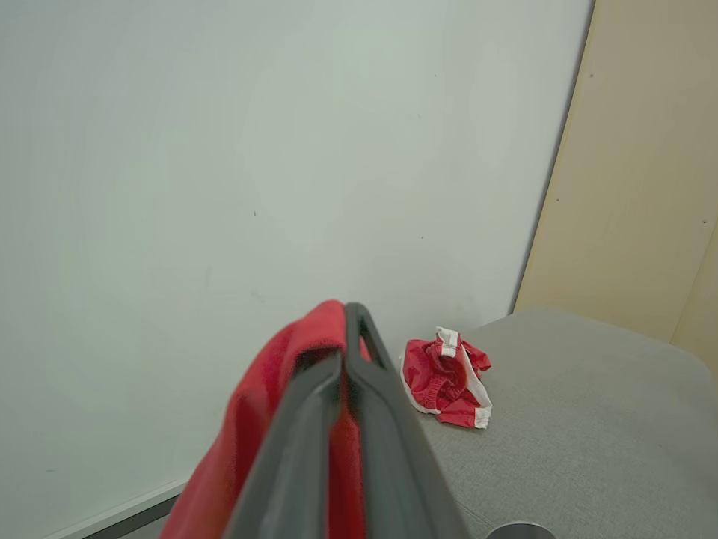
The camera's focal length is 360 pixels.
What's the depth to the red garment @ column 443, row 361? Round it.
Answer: approximately 23 inches
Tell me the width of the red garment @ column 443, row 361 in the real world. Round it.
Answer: approximately 5 inches
